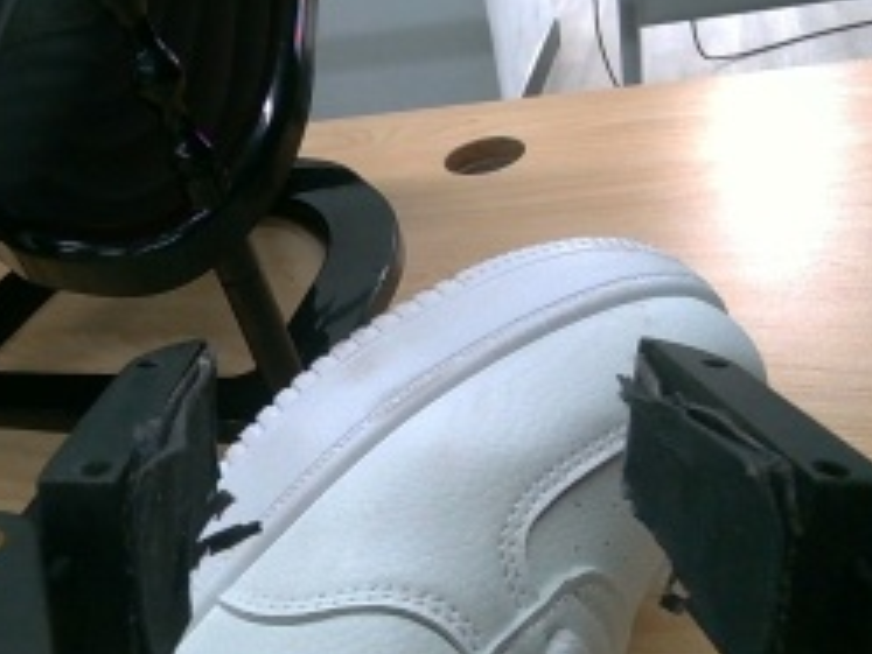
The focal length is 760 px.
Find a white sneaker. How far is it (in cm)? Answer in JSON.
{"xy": [404, 638], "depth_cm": 12.6}
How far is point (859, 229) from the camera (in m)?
0.32
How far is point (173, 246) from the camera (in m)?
0.25
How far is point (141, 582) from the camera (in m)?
0.07
